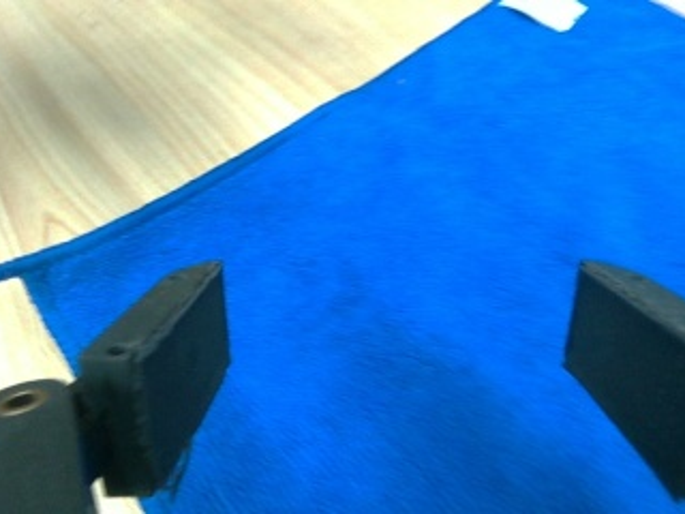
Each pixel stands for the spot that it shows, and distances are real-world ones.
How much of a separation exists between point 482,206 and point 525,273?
0.099ft

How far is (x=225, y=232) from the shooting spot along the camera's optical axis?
17.7cm

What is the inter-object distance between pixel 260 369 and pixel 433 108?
0.131 metres

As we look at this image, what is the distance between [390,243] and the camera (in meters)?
0.167

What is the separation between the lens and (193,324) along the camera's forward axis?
0.082 m

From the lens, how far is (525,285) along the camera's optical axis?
6.04 inches

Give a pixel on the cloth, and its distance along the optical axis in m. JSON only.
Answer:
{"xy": [463, 215], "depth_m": 0.170}

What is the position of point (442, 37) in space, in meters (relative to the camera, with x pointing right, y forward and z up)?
(0.049, 0.227, 0.108)

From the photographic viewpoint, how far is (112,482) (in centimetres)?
6.8

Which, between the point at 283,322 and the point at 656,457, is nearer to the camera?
the point at 656,457

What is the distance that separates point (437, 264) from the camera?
161mm

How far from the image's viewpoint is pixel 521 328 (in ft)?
0.480

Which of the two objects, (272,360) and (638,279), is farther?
(272,360)

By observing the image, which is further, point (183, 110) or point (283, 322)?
point (183, 110)

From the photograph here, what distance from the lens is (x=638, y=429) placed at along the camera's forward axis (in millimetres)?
76

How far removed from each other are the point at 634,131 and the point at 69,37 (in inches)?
11.23

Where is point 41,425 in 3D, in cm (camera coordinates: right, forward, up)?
(-3.7, 5.8, -2.1)
